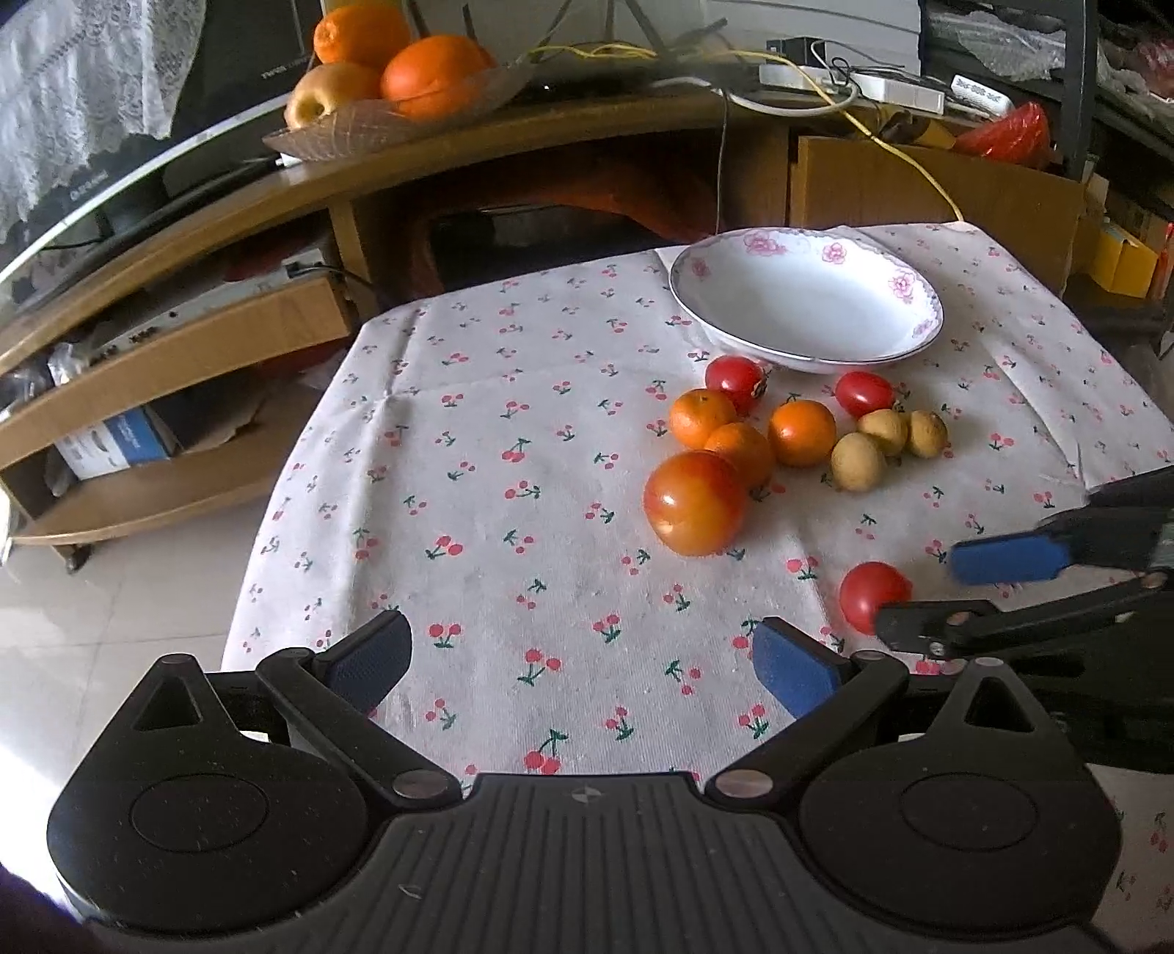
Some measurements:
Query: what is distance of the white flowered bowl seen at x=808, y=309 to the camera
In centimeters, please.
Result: About 34.3 cm.
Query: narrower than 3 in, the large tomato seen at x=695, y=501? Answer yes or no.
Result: Yes.
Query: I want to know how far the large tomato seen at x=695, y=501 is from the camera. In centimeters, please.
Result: Estimated at 21.0 cm.
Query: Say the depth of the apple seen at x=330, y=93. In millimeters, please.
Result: Roughly 305 mm from the viewpoint.
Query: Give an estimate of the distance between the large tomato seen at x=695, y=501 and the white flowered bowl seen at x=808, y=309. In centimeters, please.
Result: The distance is about 21.8 cm.
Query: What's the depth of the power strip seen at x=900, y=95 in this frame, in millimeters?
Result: Somewhere near 453 mm.
